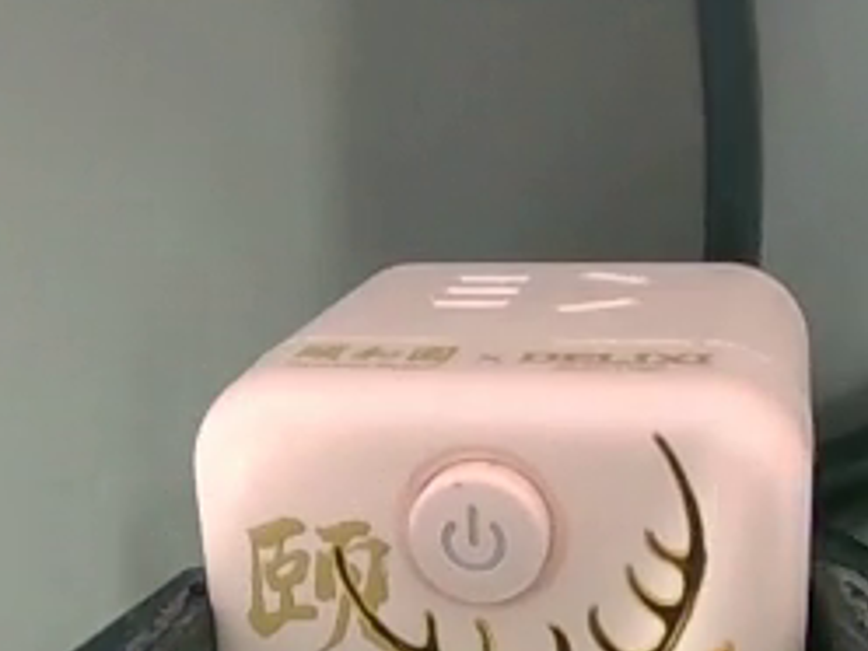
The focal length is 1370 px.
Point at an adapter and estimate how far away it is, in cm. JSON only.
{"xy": [502, 495], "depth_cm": 11.7}
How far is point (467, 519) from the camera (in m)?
0.118
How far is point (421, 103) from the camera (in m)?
0.188
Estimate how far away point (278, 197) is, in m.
0.199
